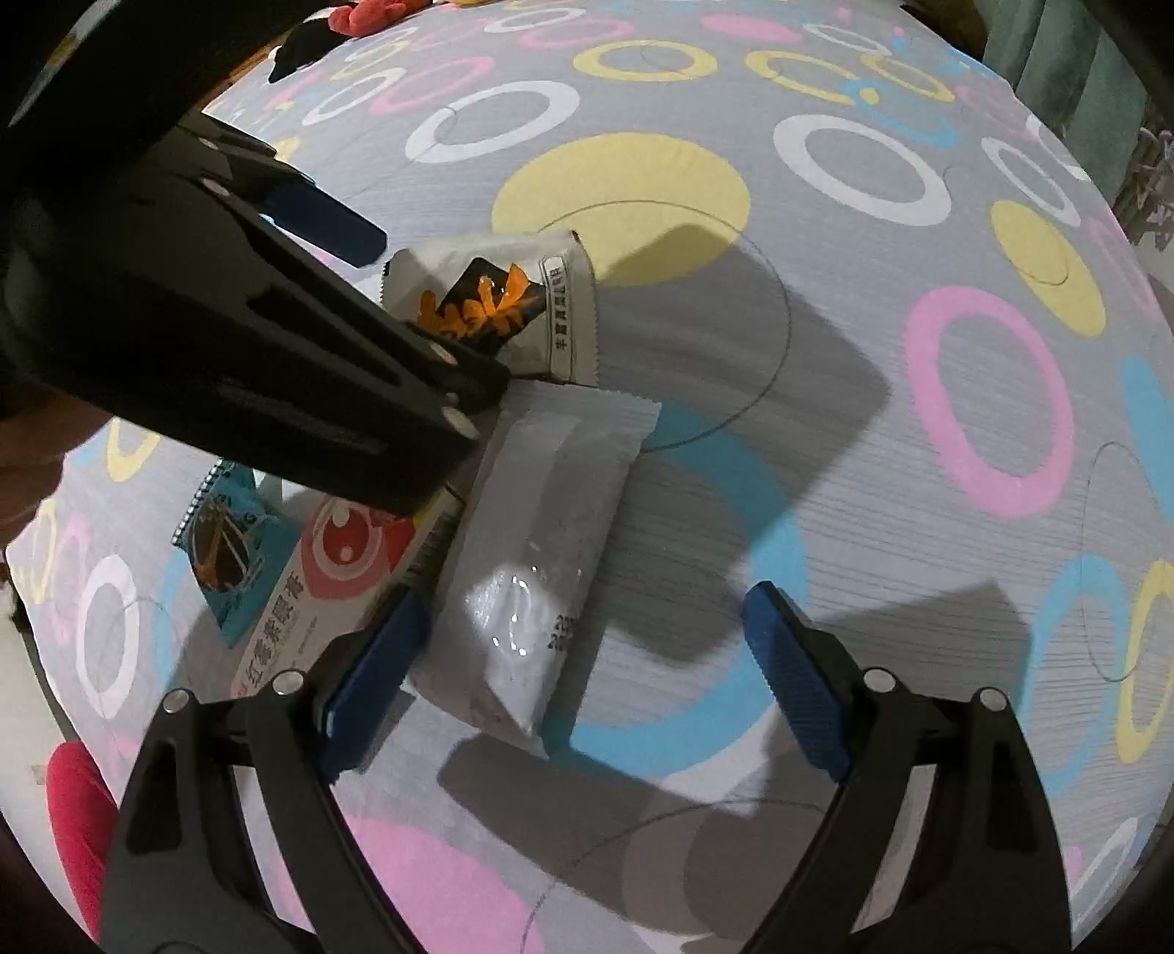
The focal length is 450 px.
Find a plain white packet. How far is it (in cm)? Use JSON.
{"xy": [564, 445], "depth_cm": 12.0}
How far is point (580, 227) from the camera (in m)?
0.16
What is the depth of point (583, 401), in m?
0.13
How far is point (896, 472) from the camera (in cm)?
11.8
